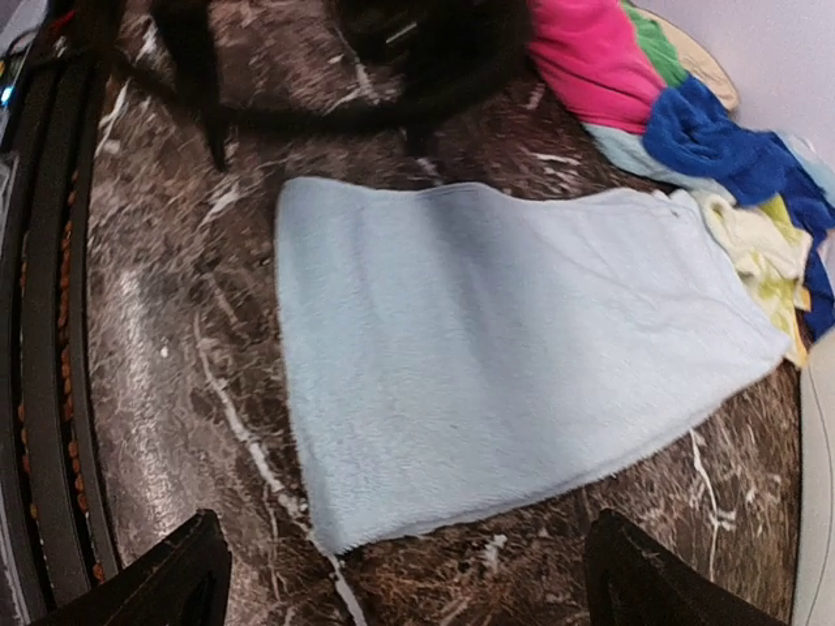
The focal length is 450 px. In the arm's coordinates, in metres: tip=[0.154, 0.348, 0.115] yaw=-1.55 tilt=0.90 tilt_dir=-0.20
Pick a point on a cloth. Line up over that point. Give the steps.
Cloth: at (493, 348)
Spot straight below the gripper: (357, 525)
Gap right in the picture: about 0.066 m
Gap up in the picture: about 0.082 m
Picture right, in the arm's axes = (cos(yaw), sin(yaw)) = (cos(-1.55), sin(-1.55)) = (0.021, -1.000)
Picture up, in the arm's axes = (-sin(yaw), cos(yaw)) = (1.000, 0.021)
Move = gap right * picture right + gap up * picture up = 0.066 * (0.021, -1.000) + 0.082 * (1.000, 0.021) = (0.083, -0.064) m
Goal = tip + move = (0.154, 0.348) + (0.083, -0.064) = (0.237, 0.284) m
Length of the move = sqrt(0.083^2 + (-0.064)^2) = 0.105 m
Lined up before moving (within 0.02 m)? 0.105 >= 0.02, so no
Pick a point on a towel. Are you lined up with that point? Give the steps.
Towel: at (692, 136)
Spot straight below the gripper: (357, 525)
Gap right in the picture: about 0.293 m
Gap up in the picture: about 0.297 m
Picture right, in the arm's axes = (cos(yaw), sin(yaw)) = (cos(-1.55), sin(-1.55)) = (0.021, -1.000)
Picture up, in the arm's axes = (-sin(yaw), cos(yaw)) = (1.000, 0.021)
Move = gap right * picture right + gap up * picture up = 0.293 * (0.021, -1.000) + 0.297 * (1.000, 0.021) = (0.303, -0.287) m
Goal = tip + move = (0.154, 0.348) + (0.303, -0.287) = (0.457, 0.061) m
Length of the move = sqrt(0.303^2 + (-0.287)^2) = 0.417 m
Lined up (within 0.02 m)? 0.417 >= 0.02, so no
